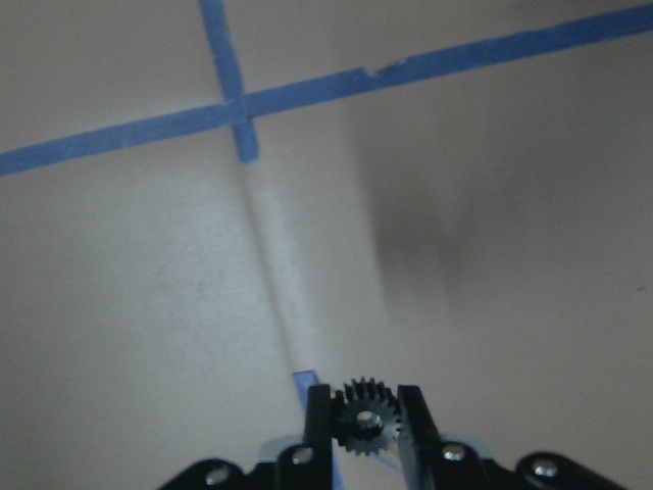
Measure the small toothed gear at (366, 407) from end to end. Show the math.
Physical size ≈ 2.1 cm
Endpoints: (366, 381), (366, 454)
Size in the image = 454 - 381 = 73 px
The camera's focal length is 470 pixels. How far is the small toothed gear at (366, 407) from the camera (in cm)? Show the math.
Distance from the camera = focal length · physical size / size in the image = 470 · 2.1 / 73 = 13.5 cm
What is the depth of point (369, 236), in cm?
20.8
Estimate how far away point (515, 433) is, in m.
0.225
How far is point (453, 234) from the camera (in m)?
0.205
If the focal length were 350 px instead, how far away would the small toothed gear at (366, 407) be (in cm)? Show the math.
Distance from the camera = focal length · physical size / size in the image = 350 · 2.1 / 73 = 10.1 cm
